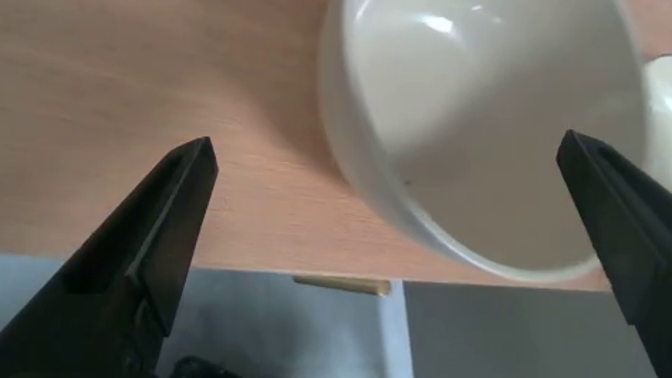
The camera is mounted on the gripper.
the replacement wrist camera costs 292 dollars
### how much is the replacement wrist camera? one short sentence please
it costs 292 dollars.

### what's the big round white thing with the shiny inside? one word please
bowl

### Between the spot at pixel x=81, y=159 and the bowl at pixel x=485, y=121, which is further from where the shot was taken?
bowl at pixel x=485, y=121

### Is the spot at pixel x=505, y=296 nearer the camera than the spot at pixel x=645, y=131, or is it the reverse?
spot at pixel x=645, y=131

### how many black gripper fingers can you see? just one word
two

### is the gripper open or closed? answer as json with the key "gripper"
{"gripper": "open"}

